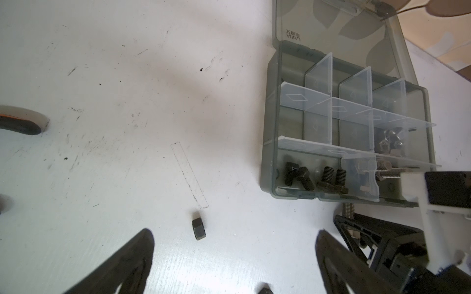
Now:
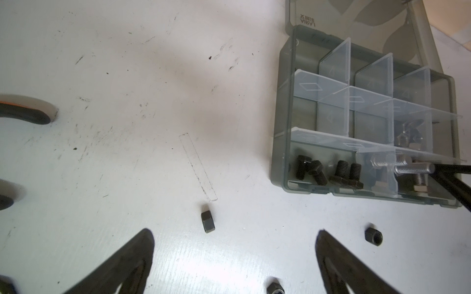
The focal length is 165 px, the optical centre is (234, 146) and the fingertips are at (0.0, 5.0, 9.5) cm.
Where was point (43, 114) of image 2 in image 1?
[33, 124]
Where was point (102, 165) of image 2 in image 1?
[93, 175]
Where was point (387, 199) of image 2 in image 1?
[370, 202]
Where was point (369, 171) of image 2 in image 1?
[353, 177]
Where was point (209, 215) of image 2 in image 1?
[200, 223]
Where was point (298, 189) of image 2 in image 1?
[286, 195]
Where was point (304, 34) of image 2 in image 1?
[289, 49]
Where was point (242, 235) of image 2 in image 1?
[232, 241]
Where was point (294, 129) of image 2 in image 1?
[281, 137]
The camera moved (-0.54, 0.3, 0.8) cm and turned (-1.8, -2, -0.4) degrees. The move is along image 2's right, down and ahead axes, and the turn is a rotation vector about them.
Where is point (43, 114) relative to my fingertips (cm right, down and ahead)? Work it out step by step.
In image 1: (33, 124)
Lens distortion: small
With the camera's turn undone = (33, 124) rotated by (1.8, 2, 0.4) degrees = (46, 118)
Parallax in y = 118 - 114 = 4 px, too small to triangulate
Depth by eye ~ 17.0 cm
Right of the camera ~ -19.9 cm
Down from the camera ~ -3.2 cm
Offset = (right, down, depth) - fingertips = (-19.9, -3.2, 17.0) - (0.0, 5.0, 9.5) = (-19.9, -8.2, 7.5) cm
Between the fingers? no
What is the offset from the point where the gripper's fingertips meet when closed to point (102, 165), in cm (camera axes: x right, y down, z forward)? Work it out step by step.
In image 1: (93, 175)
Lens distortion: small
With the camera's turn undone = (93, 175) rotated by (1.8, 2, 0.4) degrees = (103, 168)
Parallax in y = 168 - 165 = 3 px, too small to triangulate
Depth by eye ~ 18.7 cm
Right of the camera = (x - centre x) * depth / focal length = (102 - 234) * 18.7 / 165 = -15.0 cm
Down from the camera = (y - centre y) * depth / focal length = (165 - 146) * 18.7 / 165 = 2.2 cm
Offset = (right, down, depth) - fingertips = (-15.0, 2.2, 18.7) - (0.0, 5.0, 9.5) = (-15.0, -2.8, 9.2) cm
Between the fingers? no
